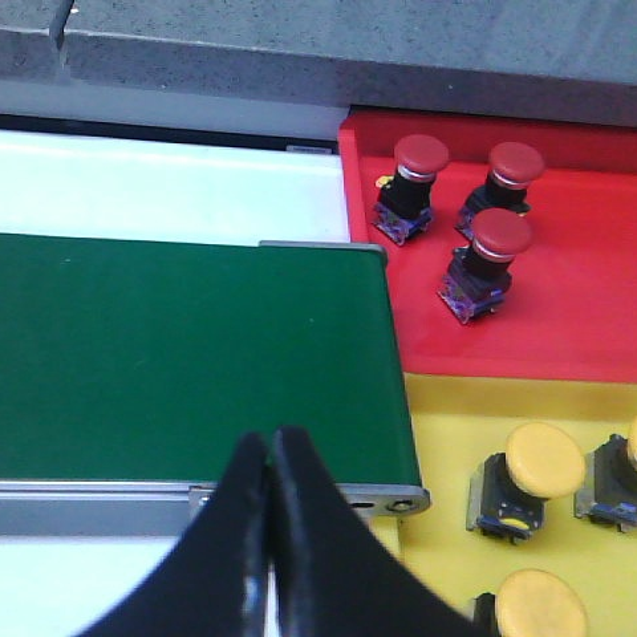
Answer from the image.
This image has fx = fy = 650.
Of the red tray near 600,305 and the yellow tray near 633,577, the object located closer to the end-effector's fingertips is the yellow tray.
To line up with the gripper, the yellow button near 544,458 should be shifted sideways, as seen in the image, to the left.
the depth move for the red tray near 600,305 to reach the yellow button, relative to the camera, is closer
